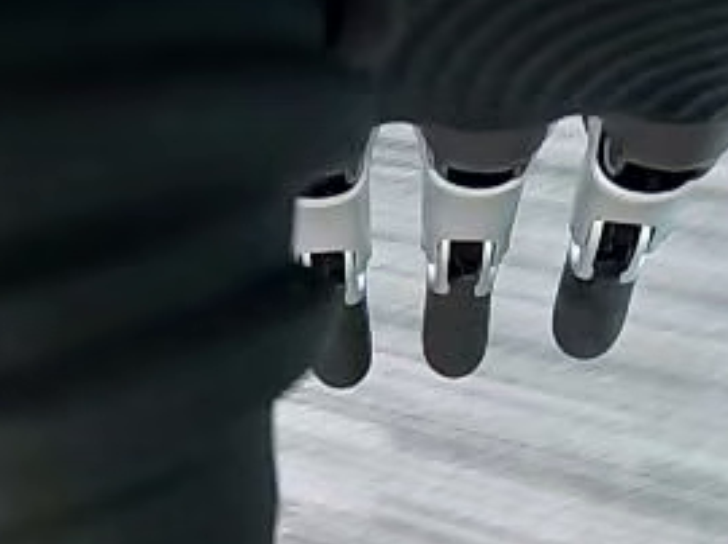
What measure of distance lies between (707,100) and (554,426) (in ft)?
1.464

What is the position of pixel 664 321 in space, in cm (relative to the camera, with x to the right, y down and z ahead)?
(19.4, 3.3, 52.5)

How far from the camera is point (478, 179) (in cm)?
16.1

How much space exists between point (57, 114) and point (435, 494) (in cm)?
52.6

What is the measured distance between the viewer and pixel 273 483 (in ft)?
0.235

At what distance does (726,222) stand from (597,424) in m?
0.151

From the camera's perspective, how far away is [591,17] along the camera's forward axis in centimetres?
8.8

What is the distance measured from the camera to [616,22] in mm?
89

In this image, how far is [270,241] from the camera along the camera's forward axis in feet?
0.211

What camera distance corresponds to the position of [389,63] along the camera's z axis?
8.5cm

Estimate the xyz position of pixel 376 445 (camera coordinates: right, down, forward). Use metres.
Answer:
(0.009, 0.124, 0.570)

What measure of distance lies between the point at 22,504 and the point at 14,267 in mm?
17

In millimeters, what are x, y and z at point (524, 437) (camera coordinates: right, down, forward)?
(109, 111, 537)

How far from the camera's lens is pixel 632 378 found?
52.3 centimetres

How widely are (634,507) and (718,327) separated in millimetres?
126

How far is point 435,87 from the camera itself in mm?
96

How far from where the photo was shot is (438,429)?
558 mm

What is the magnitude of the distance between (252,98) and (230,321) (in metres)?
0.016
